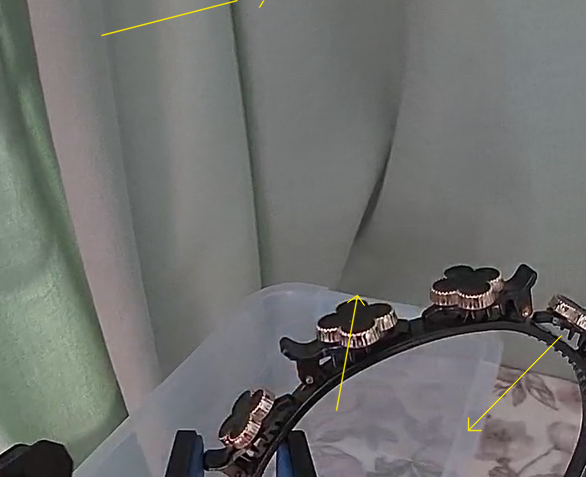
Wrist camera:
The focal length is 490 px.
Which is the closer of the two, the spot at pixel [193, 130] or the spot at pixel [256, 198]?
In this photo, of the spot at pixel [193, 130] and the spot at pixel [256, 198], the one closer to the camera is the spot at pixel [193, 130].

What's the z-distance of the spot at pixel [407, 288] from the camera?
Seen from the camera, the spot at pixel [407, 288] lies at a depth of 19.7 in.

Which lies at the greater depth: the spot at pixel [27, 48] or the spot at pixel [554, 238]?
Depth comparison of the spot at pixel [27, 48] and the spot at pixel [554, 238]: the farther is the spot at pixel [554, 238].

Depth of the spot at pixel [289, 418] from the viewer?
The spot at pixel [289, 418] sits 4.5 in from the camera.

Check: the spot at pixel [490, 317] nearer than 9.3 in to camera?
Yes.

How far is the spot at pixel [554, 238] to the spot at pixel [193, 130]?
The 3D distance between the spot at pixel [554, 238] and the spot at pixel [193, 130] comes to 12.3 in.

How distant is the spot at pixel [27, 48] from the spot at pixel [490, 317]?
The estimated distance from the spot at pixel [27, 48] to the spot at pixel [490, 317] is 14.1 in.

